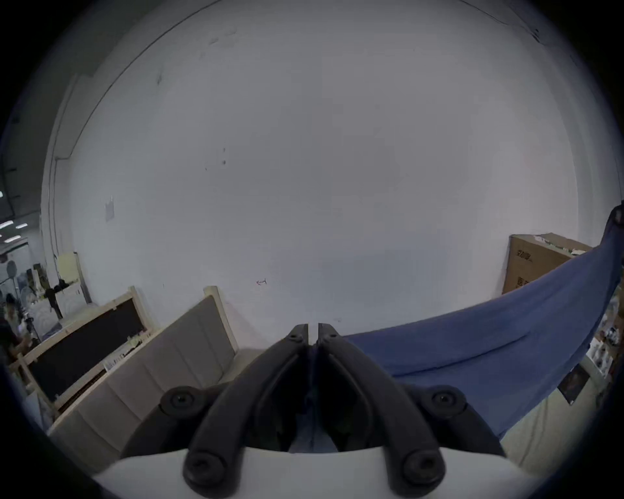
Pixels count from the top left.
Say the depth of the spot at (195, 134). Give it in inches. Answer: 26.5 inches
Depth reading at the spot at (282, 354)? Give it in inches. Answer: 3.1 inches
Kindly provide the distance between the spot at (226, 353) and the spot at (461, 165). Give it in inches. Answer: 55.2 inches
